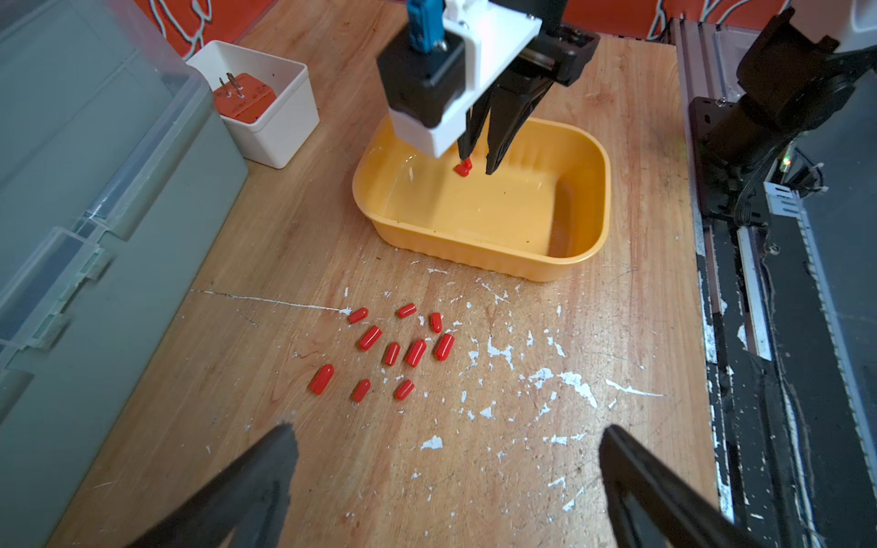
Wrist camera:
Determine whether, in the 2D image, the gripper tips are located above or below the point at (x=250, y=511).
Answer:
above
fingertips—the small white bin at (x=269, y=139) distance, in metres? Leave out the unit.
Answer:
0.371
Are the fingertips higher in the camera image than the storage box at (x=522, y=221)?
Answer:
no
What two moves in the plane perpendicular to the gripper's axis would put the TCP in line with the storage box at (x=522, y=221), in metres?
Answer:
right: 0.091 / down: 0.031
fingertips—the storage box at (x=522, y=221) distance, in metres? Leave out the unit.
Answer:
0.291
